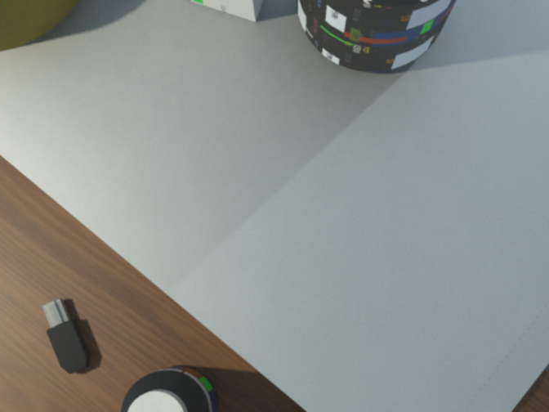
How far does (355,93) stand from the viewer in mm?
386

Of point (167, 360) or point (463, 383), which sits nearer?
point (463, 383)

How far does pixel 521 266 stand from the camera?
1.228ft

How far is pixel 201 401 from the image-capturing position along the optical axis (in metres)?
0.468

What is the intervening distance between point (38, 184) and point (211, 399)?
0.583 feet

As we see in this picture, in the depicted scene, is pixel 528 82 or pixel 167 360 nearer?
pixel 528 82

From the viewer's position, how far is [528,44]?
0.387m

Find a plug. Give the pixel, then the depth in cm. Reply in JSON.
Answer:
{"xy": [66, 338], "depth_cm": 53.1}

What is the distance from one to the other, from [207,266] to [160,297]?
6.93 inches

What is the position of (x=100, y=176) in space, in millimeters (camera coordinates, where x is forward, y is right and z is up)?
(384, -76, 13)

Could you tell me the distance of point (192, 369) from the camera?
1.726 ft

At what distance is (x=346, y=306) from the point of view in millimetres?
374

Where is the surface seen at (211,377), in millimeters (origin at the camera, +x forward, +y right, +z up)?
(539, -39, -105)

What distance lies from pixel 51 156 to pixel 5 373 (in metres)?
0.212

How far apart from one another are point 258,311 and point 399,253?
0.214 feet

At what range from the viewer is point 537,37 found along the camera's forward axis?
1.271 feet

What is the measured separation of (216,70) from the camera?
0.389 meters
